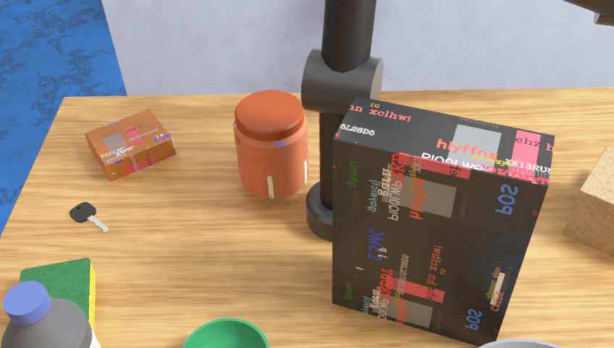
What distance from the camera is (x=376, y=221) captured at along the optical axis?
1.742 feet

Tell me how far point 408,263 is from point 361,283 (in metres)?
0.063

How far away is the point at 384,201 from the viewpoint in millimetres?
512

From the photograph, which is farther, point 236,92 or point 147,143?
point 236,92

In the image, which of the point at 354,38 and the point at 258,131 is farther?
the point at 258,131

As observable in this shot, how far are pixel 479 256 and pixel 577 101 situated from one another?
44.7 centimetres

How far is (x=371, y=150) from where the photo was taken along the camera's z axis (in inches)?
18.89

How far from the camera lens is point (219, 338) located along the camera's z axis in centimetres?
59.3

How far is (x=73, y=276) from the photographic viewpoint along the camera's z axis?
63.4cm

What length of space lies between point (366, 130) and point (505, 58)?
30.66 inches

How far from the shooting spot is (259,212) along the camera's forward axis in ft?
2.392

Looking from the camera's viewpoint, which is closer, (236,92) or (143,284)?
(143,284)

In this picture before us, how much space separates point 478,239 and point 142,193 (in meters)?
0.419

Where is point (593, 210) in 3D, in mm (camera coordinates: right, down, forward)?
(293, 37, 650)

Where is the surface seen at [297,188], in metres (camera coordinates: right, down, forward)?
(-0.011, 0.016, 0.739)

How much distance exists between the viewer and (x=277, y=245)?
2.273 feet

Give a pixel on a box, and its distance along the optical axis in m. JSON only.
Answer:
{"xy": [433, 216], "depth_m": 0.503}

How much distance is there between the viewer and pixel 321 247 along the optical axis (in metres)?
0.689
